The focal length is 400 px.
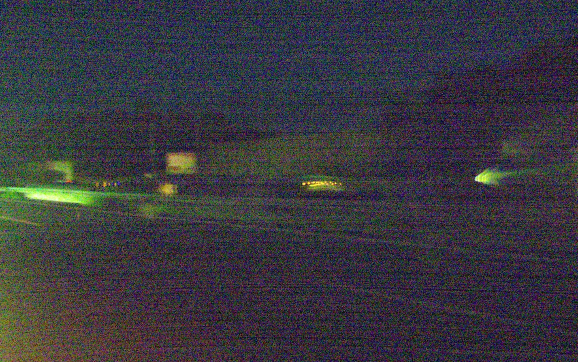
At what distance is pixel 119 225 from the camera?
14.0 m

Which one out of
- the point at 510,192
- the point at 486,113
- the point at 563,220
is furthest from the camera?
the point at 486,113

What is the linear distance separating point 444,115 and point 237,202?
25.7 metres

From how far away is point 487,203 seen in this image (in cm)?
1022

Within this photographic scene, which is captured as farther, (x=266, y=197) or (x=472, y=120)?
(x=472, y=120)

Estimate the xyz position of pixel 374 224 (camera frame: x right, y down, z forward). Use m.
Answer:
(2.36, 1.16, 11.21)

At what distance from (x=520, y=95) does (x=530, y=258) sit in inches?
1127

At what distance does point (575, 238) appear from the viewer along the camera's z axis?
836 cm

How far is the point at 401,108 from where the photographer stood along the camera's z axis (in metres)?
42.2

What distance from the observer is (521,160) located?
29.8m

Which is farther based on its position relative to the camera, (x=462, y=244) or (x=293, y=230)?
(x=293, y=230)

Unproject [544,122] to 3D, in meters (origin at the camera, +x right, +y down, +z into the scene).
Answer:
(17.78, -3.97, 28.37)

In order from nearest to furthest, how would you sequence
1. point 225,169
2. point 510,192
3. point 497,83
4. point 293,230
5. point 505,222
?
point 505,222 → point 510,192 → point 293,230 → point 497,83 → point 225,169

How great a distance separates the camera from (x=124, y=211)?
20524mm

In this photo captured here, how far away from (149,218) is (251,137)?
46838mm

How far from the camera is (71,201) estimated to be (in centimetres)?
2536

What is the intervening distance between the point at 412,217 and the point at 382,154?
28984 mm

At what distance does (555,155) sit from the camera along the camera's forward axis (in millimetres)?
28551

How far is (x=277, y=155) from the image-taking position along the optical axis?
48.4 metres

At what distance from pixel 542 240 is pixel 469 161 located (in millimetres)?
25325

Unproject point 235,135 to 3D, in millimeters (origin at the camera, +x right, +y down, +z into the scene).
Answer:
(-8382, -6951, 62833)

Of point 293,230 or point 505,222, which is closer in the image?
point 505,222

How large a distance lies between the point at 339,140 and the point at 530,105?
18065 millimetres
